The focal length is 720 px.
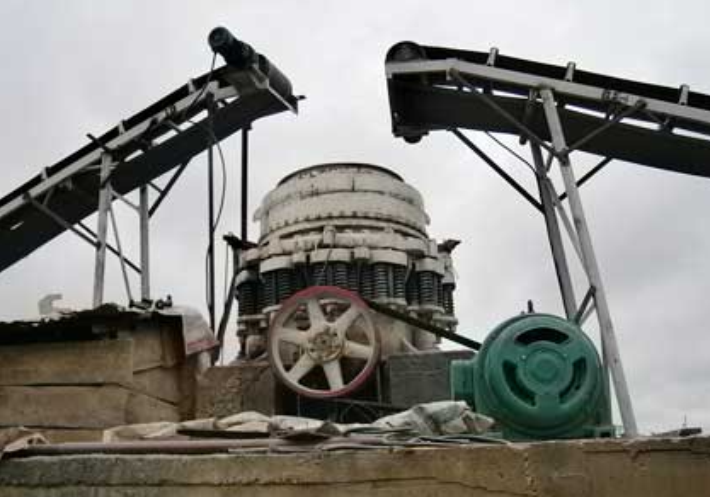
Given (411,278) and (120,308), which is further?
(411,278)

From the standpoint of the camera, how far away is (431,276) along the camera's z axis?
863cm

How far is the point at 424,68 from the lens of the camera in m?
8.39

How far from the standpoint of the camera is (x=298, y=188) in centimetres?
887

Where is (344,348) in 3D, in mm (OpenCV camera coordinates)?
(-103, 969, 6960)

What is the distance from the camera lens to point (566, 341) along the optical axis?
5.10 metres

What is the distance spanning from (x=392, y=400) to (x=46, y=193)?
20.4ft

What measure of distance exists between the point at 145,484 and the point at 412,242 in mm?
5406

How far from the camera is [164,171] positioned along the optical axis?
11022 millimetres

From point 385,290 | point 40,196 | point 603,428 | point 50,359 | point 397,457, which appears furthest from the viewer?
point 40,196

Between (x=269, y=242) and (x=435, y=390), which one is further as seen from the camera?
(x=269, y=242)

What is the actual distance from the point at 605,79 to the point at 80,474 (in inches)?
266

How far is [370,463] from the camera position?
3626 mm

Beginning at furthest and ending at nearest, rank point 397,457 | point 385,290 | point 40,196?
1. point 40,196
2. point 385,290
3. point 397,457

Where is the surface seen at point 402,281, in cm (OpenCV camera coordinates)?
(55, 39, 835)

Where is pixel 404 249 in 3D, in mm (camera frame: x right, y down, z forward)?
(573, 12, 8459)

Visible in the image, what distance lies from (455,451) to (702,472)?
1.17 metres

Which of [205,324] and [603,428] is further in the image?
[205,324]

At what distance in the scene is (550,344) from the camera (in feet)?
16.6

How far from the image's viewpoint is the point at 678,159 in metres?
8.70

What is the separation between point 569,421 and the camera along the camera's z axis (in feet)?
15.9

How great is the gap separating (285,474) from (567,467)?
4.64 ft

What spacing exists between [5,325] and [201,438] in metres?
2.81
